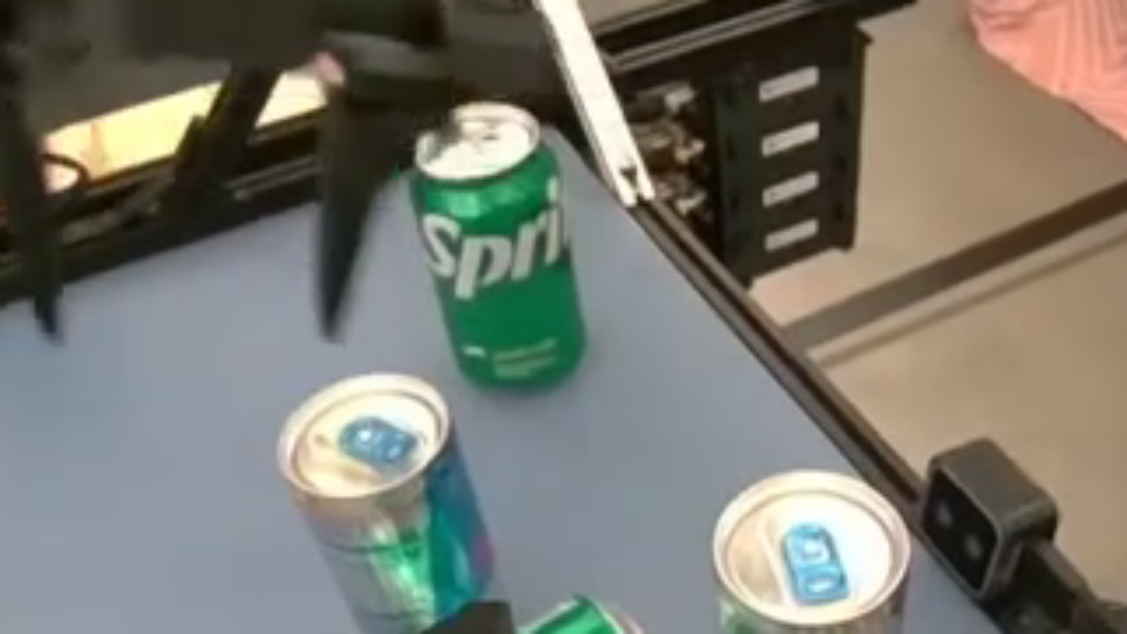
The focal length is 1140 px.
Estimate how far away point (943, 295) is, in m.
2.044
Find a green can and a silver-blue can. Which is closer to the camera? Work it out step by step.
Green can: pixel (488, 176), depth ≈ 46.4 cm
Silver-blue can: pixel (813, 548), depth ≈ 30.8 cm
Comparison: 30.8 < 46.4
Closer: silver-blue can
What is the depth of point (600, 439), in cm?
54.0
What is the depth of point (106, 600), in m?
0.487
